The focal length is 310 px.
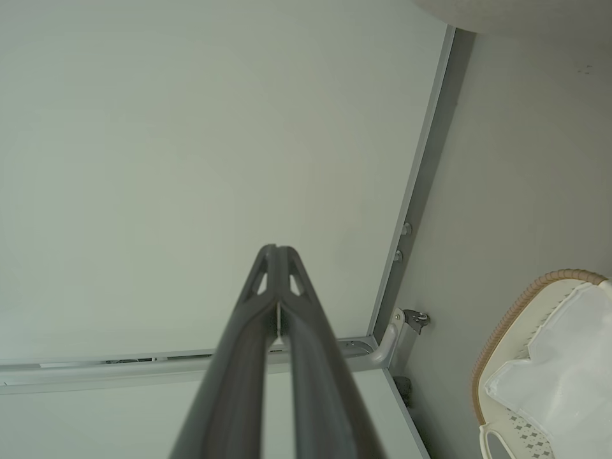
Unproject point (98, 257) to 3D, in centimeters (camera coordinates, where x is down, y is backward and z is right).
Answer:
(6.9, -70.8, -50.7)

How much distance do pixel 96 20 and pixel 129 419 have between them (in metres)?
0.883

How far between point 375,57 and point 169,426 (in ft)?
3.131

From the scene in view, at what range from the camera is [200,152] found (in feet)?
2.114

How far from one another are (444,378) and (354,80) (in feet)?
2.380

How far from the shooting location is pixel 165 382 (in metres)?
0.825

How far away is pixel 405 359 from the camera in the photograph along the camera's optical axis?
97.6cm

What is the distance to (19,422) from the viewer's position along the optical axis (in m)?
0.670

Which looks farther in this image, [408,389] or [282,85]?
[408,389]

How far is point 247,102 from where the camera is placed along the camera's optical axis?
0.618 metres

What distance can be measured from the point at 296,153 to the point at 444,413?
0.725m

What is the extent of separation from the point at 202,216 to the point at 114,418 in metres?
0.561

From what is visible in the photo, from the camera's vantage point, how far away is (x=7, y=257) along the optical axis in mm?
654

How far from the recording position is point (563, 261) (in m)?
0.516

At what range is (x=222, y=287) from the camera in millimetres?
835

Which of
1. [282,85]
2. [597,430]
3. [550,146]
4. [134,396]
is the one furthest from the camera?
[134,396]

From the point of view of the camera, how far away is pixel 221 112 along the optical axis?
0.617 m

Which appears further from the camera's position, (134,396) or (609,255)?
(134,396)

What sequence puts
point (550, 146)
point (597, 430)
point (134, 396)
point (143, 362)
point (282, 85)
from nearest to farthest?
point (597, 430)
point (550, 146)
point (282, 85)
point (134, 396)
point (143, 362)

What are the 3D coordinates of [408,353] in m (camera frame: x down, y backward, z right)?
(0.363, -0.953, 0.298)

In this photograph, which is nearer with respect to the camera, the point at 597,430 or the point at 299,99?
the point at 597,430

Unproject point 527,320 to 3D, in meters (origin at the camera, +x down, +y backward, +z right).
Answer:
(0.118, -0.431, 0.283)

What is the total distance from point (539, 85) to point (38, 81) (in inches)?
34.30
